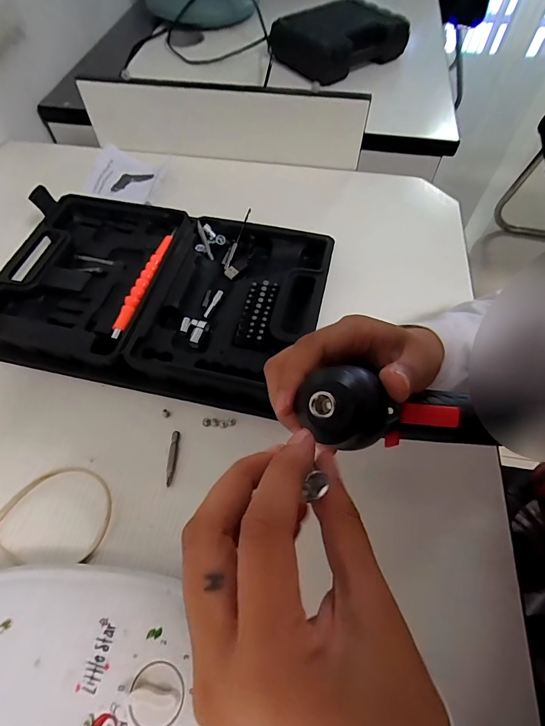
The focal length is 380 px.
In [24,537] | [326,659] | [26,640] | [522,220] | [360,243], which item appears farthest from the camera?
[522,220]

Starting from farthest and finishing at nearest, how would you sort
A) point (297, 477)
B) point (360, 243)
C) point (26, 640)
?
point (360, 243) > point (26, 640) > point (297, 477)

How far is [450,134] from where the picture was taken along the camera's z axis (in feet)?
6.448

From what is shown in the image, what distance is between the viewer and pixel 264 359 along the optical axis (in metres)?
0.356

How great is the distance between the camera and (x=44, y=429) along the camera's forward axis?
34.8 centimetres

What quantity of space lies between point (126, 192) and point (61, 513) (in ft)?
1.381

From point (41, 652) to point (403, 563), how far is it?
257mm

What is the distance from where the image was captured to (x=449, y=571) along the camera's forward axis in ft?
0.973

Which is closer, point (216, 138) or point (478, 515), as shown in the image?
point (478, 515)

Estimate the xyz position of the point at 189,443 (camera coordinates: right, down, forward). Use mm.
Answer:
(-75, 72, 339)

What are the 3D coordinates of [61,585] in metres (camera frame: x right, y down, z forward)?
(-0.139, 0.147, 0.246)

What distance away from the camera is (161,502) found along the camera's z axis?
12.25 inches

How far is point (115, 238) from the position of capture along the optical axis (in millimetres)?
449

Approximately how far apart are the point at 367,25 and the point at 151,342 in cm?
71.1

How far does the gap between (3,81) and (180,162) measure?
302mm

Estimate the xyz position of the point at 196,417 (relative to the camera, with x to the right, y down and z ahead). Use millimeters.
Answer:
(-71, 51, 350)

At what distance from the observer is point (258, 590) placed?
107mm

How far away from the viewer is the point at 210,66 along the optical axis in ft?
2.342

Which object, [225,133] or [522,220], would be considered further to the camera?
[522,220]

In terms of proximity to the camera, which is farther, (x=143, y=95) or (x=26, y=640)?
(x=143, y=95)

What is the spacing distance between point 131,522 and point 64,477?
0.225 ft

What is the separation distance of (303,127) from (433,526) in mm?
508

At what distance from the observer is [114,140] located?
22.19 inches
